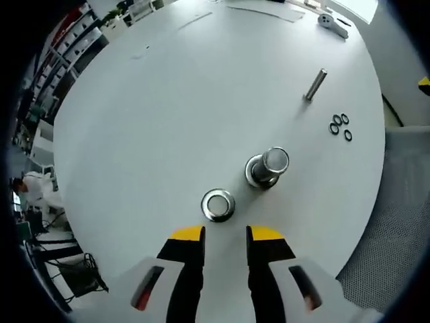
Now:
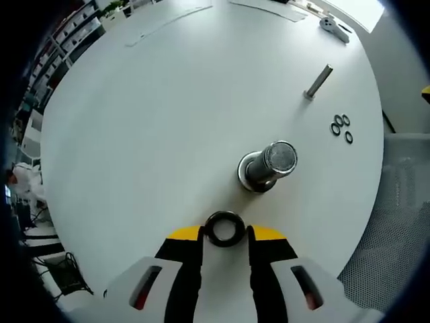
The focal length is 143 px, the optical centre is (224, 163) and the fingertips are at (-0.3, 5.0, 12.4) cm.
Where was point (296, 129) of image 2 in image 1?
[295, 131]
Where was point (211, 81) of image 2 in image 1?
[215, 89]
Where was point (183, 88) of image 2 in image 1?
[189, 98]
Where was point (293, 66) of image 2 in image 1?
[291, 70]
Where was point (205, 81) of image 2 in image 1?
[210, 90]
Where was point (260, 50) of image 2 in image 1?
[259, 56]
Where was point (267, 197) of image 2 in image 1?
[270, 194]
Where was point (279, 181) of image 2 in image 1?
[279, 178]
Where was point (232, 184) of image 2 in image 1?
[239, 182]
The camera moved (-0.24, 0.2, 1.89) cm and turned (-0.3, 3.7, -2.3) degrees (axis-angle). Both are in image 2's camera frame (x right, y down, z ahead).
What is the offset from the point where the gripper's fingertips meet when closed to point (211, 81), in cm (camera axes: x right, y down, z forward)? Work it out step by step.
Same point in image 1: (215, 89)
Lens distortion: too large to triangulate
Estimated depth ~ 15.9 cm
Right of the camera ~ -1.6 cm
Down from the camera ~ -10.4 cm
From the fingertips = (right, down, depth) - fingertips = (-1.6, -10.4, 15.9) - (-0.3, 5.0, 12.4) = (-1.3, -15.4, 3.5) cm
Between the fingers? no
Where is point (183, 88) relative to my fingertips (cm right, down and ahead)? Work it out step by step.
Same point in image 1: (189, 98)
Lens distortion: too large to triangulate
Estimated depth ~ 15.7 cm
Right of the camera ~ -5.2 cm
Down from the camera ~ -9.5 cm
From the fingertips = (right, down, depth) - fingertips = (-5.2, -9.5, 15.7) - (-0.3, 5.0, 12.4) = (-4.9, -14.5, 3.3) cm
Between the fingers? no
